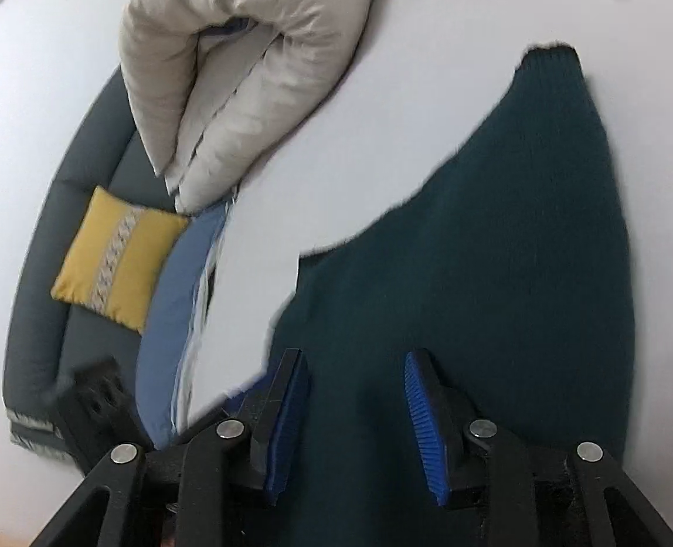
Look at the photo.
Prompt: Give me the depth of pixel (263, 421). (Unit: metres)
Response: 0.088 metres

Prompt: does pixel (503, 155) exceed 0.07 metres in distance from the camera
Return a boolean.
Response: true

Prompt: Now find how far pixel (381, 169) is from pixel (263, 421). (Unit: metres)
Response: 0.207 metres

